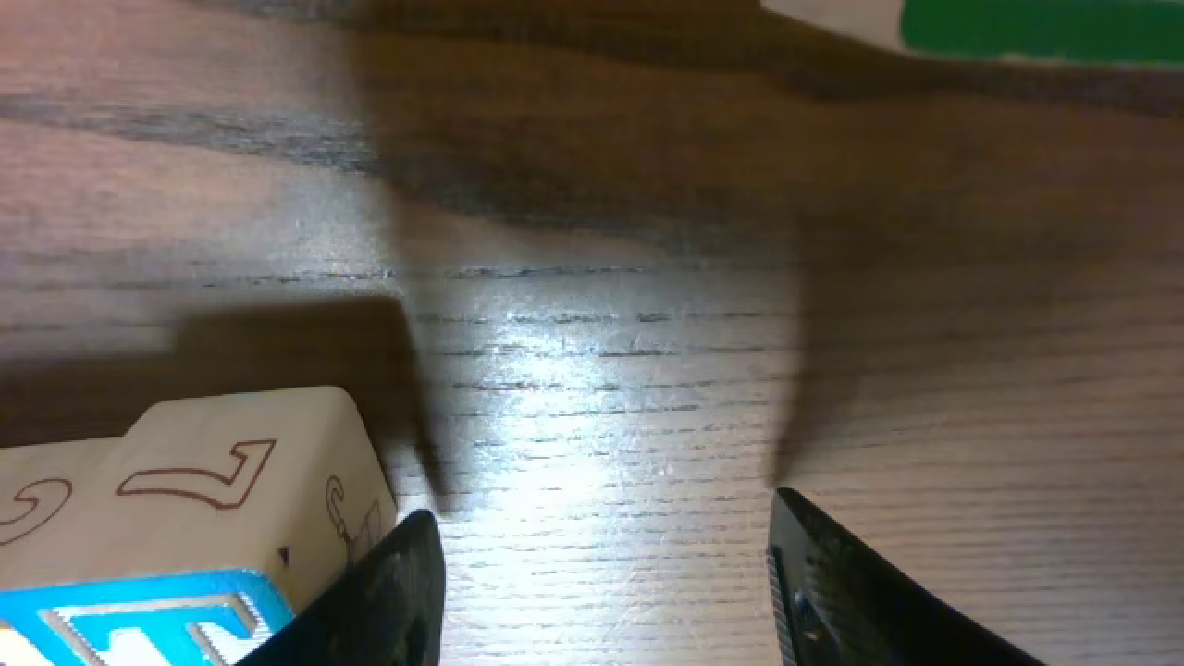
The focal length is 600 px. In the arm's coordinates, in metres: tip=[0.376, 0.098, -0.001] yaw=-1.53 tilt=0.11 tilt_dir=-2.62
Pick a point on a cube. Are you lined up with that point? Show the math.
Cube: pixel (187, 526)
Where the gripper would land: (582, 508)
Offset right in the picture ~ -0.046 m
Offset up in the picture ~ 0.023 m (as if seen from straight overhead; perspective puts the point's pixel below the landing spot)
Picture right, in the arm's axes = (cos(yaw), sin(yaw)) = (cos(-1.53), sin(-1.53)) = (0.041, -0.999)
Picture up, in the arm's axes = (-sin(yaw), cos(yaw)) = (0.999, 0.041)
Move = offset right * picture right + offset up * picture up = -0.046 * (0.041, -0.999) + 0.023 * (0.999, 0.041) = (0.021, 0.047) m
New position = tip + move = (0.376, 0.098) + (0.021, 0.047) = (0.397, 0.145) m
Length of the move = sqrt(0.021**2 + 0.047**2) = 0.051 m
Lined up (within 0.02 m)? 0.051 >= 0.02, so no
